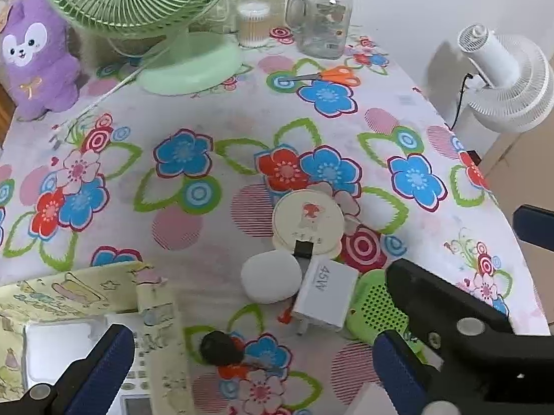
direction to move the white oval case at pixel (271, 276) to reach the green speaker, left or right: right
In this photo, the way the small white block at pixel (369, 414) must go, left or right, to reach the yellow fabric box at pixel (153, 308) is left.
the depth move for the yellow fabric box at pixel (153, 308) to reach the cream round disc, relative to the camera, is farther
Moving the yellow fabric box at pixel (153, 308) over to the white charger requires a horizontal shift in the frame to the right.
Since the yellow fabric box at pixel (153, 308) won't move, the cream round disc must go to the left in the image to meet it.
